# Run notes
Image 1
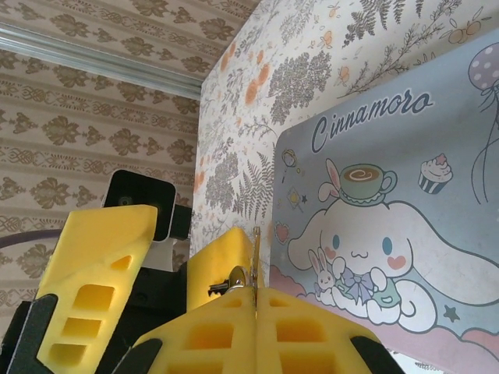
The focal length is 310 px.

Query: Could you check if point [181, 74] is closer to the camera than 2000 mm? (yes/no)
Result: yes
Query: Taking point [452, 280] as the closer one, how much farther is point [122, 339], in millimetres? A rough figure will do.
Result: 25
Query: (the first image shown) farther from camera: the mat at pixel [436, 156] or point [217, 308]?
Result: mat at pixel [436, 156]
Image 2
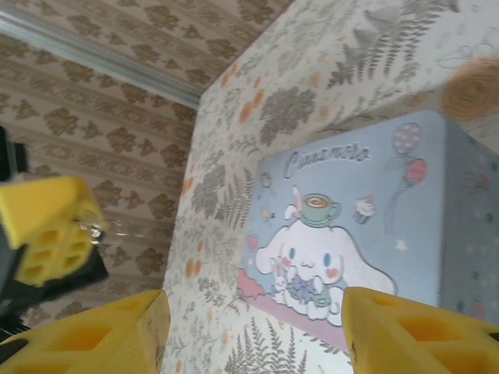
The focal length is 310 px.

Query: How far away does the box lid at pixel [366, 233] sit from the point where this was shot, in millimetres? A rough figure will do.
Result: 165
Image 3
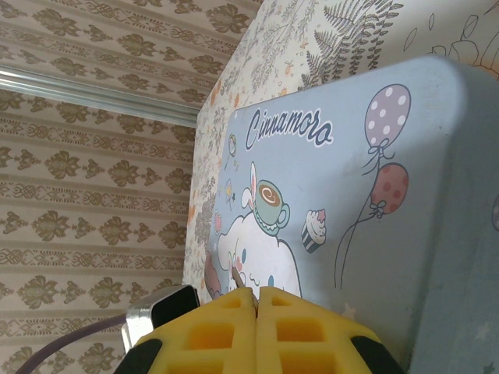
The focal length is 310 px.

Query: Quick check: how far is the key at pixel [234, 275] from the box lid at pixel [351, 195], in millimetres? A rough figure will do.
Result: 100
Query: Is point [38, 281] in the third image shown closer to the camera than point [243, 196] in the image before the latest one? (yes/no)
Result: no
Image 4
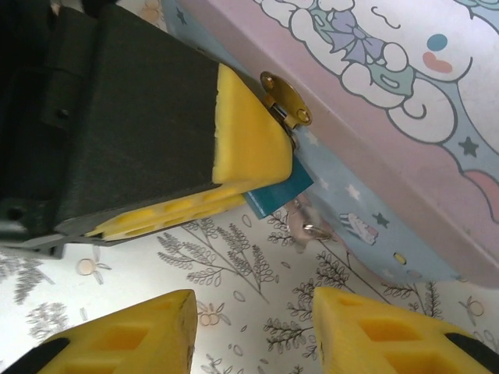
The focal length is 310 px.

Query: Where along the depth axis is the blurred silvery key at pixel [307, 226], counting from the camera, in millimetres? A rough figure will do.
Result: 156
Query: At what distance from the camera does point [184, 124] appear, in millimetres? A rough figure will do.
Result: 76
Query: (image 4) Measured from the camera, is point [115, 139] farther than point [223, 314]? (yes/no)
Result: no
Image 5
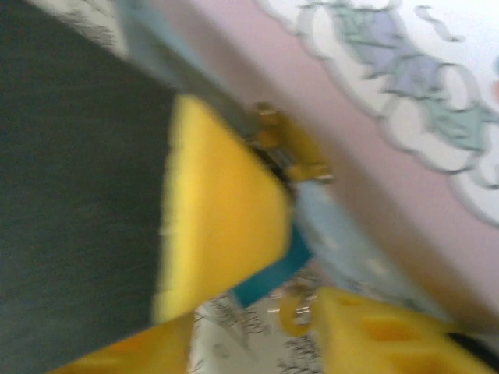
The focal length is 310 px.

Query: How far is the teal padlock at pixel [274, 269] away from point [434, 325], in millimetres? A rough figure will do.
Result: 37
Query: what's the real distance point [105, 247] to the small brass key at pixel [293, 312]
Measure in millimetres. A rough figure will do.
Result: 100
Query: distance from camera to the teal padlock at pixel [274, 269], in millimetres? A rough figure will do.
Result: 72
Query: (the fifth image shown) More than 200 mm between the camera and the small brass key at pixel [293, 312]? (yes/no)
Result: no
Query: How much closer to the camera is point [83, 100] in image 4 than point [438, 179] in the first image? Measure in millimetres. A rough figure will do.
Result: 52
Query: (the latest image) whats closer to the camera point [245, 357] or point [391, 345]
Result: point [391, 345]
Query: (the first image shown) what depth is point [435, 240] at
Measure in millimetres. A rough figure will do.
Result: 123
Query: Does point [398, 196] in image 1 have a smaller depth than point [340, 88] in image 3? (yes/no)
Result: no
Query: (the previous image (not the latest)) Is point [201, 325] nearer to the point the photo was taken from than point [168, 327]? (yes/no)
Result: no
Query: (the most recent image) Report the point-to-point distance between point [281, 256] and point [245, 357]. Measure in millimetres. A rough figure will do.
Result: 72
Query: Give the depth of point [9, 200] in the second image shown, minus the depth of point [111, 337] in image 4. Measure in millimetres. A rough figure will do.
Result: 79
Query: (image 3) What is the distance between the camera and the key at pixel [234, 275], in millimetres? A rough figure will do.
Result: 169
